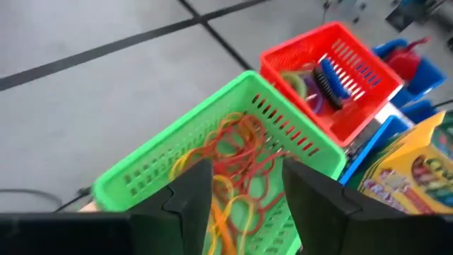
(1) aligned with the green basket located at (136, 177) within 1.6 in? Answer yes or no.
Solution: no
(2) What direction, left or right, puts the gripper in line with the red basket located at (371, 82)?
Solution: Right!
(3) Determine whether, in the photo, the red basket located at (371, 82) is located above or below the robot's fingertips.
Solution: In the photo, the red basket located at (371, 82) is above the robot's fingertips.
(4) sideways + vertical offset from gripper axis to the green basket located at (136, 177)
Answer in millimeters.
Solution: Move the gripper 75 mm left and 31 mm down.
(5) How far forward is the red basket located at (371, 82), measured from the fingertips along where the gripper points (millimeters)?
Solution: Estimated 185 mm.
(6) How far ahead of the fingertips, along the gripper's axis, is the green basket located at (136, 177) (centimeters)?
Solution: 4.3 cm forward.
